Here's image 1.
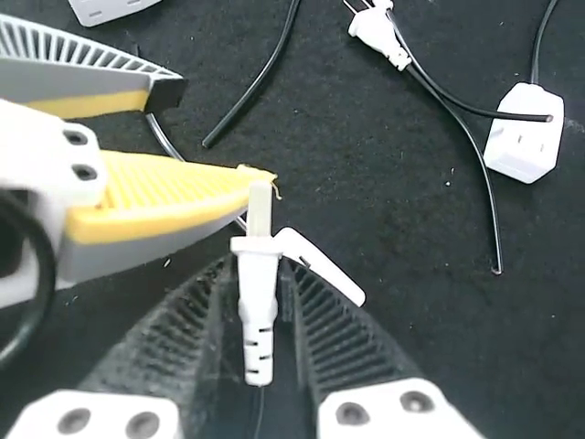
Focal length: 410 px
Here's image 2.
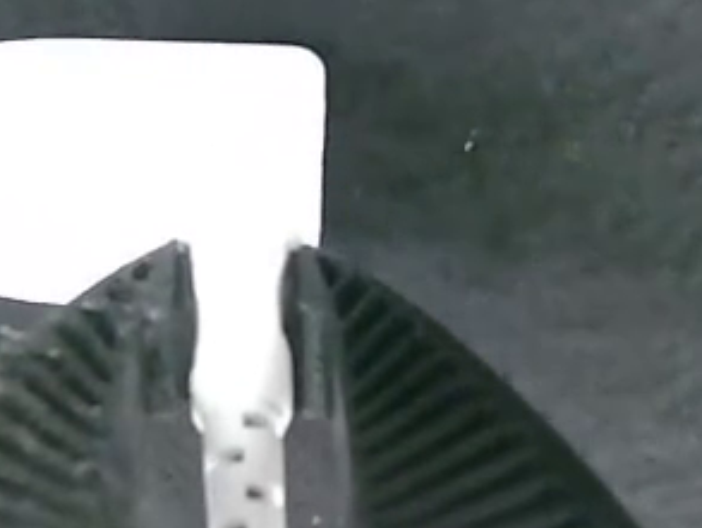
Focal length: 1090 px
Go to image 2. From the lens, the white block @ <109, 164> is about 5.2 in away.
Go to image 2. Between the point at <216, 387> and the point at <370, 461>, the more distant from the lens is the point at <216, 387>.
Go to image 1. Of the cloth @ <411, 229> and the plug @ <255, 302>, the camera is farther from the cloth.
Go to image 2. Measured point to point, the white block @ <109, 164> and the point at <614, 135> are 2.5 in apart.
